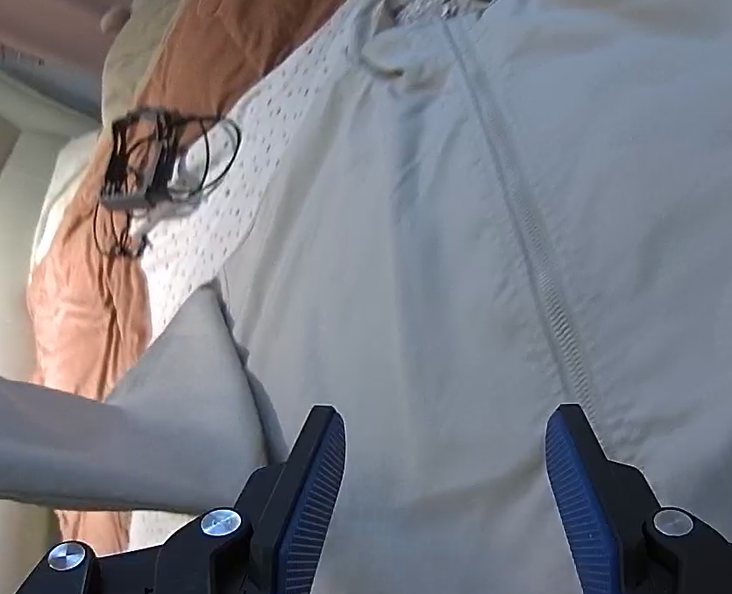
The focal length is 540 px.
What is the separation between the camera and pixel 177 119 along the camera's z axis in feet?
2.218

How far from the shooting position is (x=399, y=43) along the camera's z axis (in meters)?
0.368

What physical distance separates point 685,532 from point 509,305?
15.9 cm

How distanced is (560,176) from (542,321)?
0.222ft

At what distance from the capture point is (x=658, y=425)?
0.494ft

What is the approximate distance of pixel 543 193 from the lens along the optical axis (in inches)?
8.98

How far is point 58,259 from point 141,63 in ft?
1.306

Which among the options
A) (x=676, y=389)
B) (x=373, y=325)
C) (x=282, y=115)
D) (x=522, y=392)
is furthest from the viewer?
(x=282, y=115)

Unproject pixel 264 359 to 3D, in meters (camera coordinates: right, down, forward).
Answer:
(-0.074, 0.045, 0.388)

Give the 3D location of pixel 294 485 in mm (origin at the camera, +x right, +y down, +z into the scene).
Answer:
(-14, 34, 94)

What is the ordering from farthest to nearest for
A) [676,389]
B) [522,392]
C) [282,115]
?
[282,115] → [522,392] → [676,389]

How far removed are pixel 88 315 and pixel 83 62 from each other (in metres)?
1.057

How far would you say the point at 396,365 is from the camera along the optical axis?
268mm

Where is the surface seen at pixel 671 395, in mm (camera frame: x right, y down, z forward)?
(96, 32, 150)

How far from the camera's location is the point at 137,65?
2.921ft

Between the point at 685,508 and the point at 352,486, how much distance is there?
0.168 metres

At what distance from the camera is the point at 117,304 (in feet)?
2.500

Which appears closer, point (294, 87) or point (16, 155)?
point (294, 87)

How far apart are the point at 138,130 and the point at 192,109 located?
0.320 feet

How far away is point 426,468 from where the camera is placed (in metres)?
0.229

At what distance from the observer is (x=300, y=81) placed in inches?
22.06

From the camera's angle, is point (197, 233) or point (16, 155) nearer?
point (197, 233)

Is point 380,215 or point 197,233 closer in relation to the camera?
point 380,215
